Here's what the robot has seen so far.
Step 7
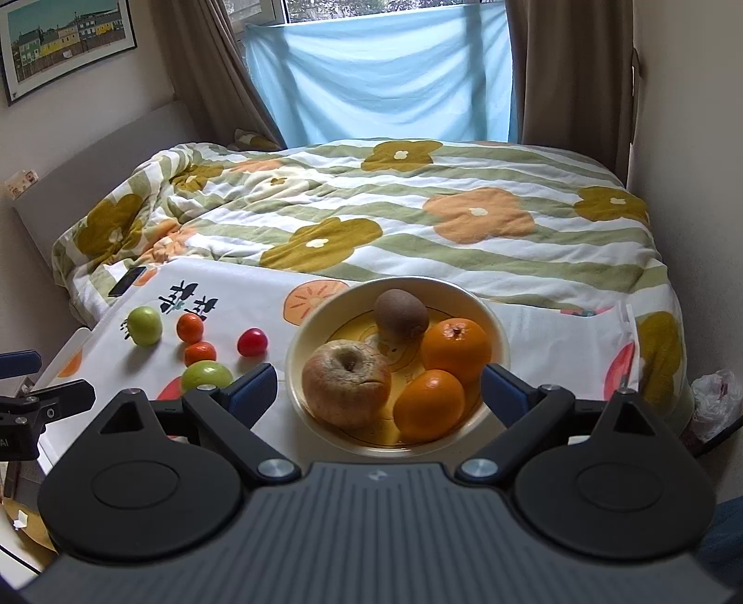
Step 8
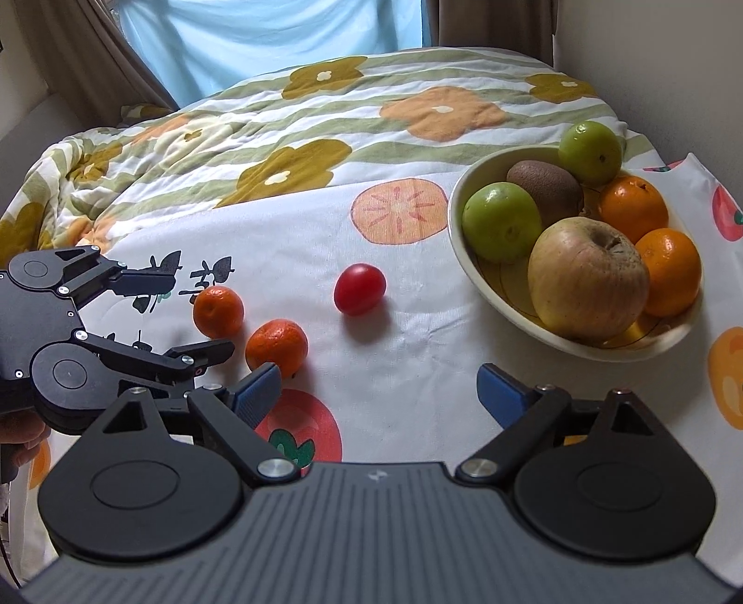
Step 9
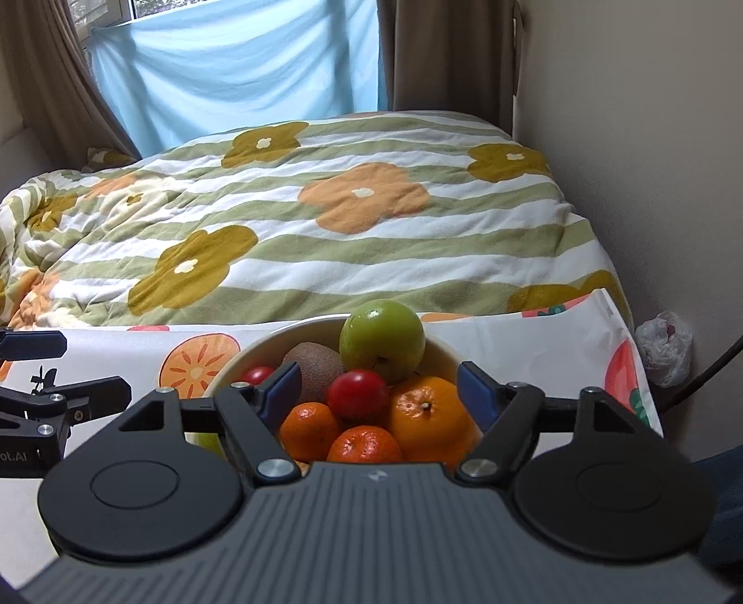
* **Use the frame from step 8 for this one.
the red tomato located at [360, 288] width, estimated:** 3.1 cm
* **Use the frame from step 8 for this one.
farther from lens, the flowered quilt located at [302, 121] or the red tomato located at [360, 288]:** The flowered quilt
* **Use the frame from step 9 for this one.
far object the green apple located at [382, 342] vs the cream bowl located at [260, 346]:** The cream bowl
